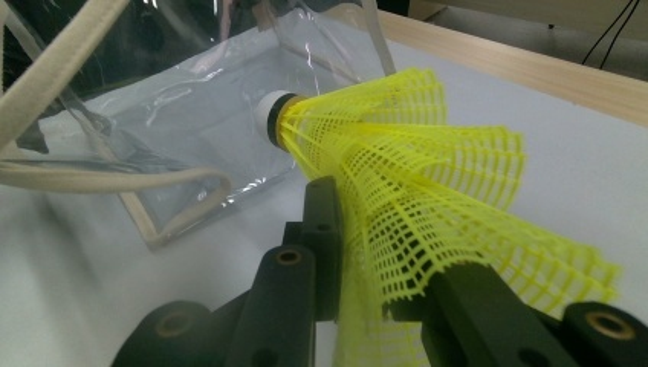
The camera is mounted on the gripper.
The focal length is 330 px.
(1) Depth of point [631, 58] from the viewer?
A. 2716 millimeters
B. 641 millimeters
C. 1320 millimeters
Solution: C
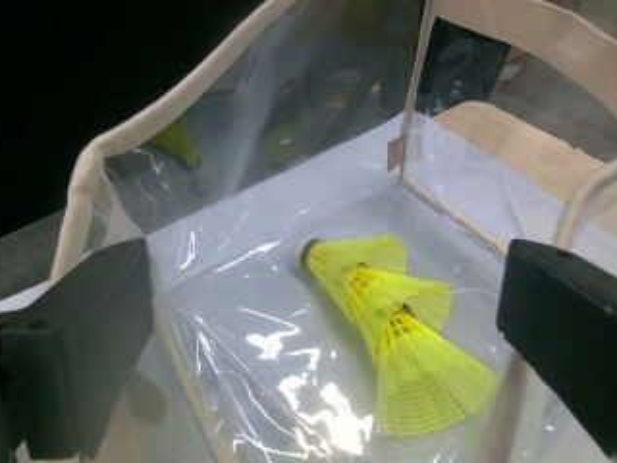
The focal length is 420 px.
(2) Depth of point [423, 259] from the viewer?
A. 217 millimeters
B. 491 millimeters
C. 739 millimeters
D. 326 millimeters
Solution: D
